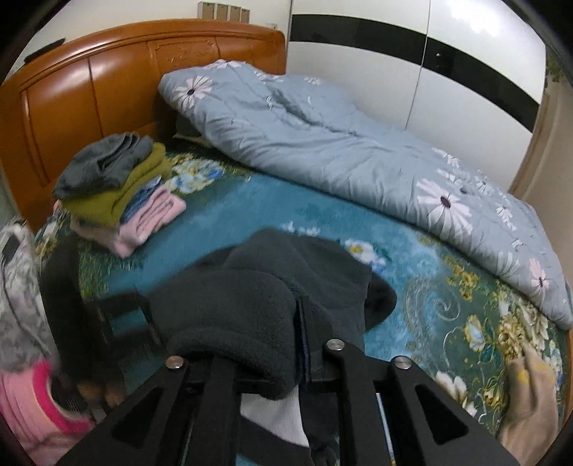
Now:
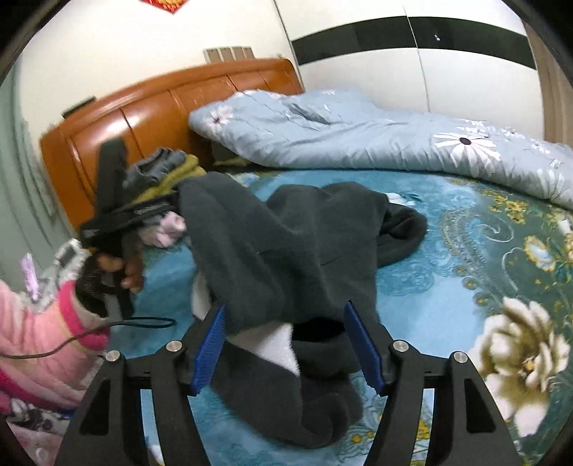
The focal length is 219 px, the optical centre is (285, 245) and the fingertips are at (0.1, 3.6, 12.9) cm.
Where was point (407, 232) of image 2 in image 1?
[379, 305]
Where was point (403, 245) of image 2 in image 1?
[374, 315]
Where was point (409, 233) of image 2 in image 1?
[381, 305]
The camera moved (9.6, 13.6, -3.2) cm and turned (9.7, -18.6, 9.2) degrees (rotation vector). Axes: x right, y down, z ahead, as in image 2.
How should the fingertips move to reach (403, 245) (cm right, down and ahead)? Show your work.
Match in image 1: (374, 315)
Lens distortion: too large to triangulate
Depth ~ 26.4 cm
Right of the camera ~ 15.7 cm
Down from the camera ~ -0.1 cm
From the fingertips = (right, down, depth) - fingertips = (15.7, -0.1, 26.4) - (0.1, 3.6, 12.9) = (15.6, -3.7, 13.5) cm
If I closed now, would that point be between the fingertips? no
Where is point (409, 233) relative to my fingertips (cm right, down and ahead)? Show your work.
Match in image 1: (381, 305)
Lens distortion: too large to triangulate
Depth ~ 27.6 cm
Right of the camera ~ 17.7 cm
Down from the camera ~ -1.8 cm
From the fingertips = (right, down, depth) - fingertips = (17.7, -1.8, 27.6) - (0.1, 3.6, 12.9) = (17.6, -5.4, 14.7) cm
If I closed now, would that point be between the fingertips? no
